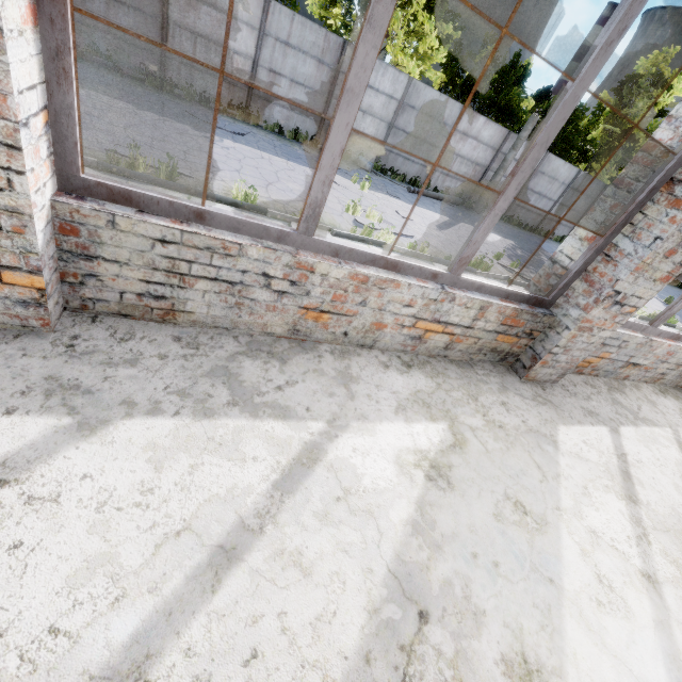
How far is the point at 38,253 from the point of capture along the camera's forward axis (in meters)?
1.62

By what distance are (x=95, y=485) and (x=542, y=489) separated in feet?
9.02

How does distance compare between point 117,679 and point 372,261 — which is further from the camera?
point 372,261

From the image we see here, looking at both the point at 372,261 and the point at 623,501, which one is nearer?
the point at 372,261

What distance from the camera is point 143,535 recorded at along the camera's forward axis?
139cm

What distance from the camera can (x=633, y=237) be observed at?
281 cm

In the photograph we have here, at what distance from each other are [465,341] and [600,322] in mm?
1276

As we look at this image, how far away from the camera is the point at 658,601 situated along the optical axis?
2115 mm

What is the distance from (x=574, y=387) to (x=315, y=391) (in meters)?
3.29

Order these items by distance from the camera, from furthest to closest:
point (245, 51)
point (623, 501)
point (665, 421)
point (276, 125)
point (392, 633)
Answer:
point (276, 125) > point (245, 51) > point (665, 421) > point (623, 501) > point (392, 633)

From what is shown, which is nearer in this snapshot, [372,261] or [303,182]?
[372,261]

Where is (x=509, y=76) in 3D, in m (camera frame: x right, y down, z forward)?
(9.19, -14.41, 18.56)

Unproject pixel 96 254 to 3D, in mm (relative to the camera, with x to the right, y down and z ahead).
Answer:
(-1347, -478, 1878)

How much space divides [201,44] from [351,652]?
16.6 m

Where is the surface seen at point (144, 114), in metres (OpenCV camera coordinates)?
(-5.36, -6.17, 9.30)

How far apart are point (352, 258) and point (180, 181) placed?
20.4 ft

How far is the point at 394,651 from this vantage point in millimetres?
1416

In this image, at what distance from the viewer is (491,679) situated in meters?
1.47

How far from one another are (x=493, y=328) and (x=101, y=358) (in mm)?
3066

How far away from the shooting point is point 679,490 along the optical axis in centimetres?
315

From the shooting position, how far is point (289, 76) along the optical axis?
13266 millimetres

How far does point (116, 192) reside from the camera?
180cm

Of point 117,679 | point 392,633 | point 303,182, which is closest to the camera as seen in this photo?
point 117,679
